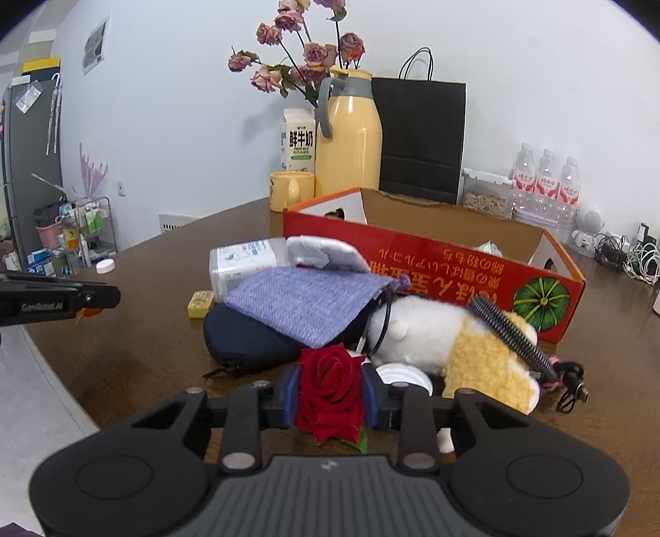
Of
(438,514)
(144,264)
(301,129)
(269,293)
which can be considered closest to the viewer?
(438,514)

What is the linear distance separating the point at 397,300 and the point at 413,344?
0.042m

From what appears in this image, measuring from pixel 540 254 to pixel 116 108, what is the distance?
1899 millimetres

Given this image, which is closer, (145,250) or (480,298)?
(480,298)

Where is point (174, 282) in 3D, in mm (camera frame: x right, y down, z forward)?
(-185, -18, 330)

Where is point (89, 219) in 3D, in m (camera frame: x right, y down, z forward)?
(-1.312, -0.425, 1.248)

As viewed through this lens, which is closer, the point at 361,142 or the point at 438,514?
the point at 438,514

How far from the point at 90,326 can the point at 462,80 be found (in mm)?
891

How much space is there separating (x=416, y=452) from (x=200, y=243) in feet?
1.516

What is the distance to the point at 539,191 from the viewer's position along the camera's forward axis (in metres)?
0.585

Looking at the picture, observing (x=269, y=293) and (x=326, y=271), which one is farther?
(x=326, y=271)

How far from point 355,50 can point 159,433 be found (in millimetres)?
685

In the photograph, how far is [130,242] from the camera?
147.7cm

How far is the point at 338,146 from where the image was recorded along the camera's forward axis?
559 mm

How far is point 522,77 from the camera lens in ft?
1.652

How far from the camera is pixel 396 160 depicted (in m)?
0.662

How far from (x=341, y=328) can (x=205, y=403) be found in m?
0.122

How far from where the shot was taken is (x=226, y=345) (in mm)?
200

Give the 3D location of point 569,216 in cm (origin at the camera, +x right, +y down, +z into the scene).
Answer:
(59.2, -20.2, 56.9)

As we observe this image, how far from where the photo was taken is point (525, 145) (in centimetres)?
57.2

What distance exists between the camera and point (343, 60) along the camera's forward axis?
53.9 centimetres

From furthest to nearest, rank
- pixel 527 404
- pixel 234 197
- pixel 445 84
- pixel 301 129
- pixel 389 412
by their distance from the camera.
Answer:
pixel 234 197
pixel 301 129
pixel 445 84
pixel 527 404
pixel 389 412

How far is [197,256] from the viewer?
1.322 ft
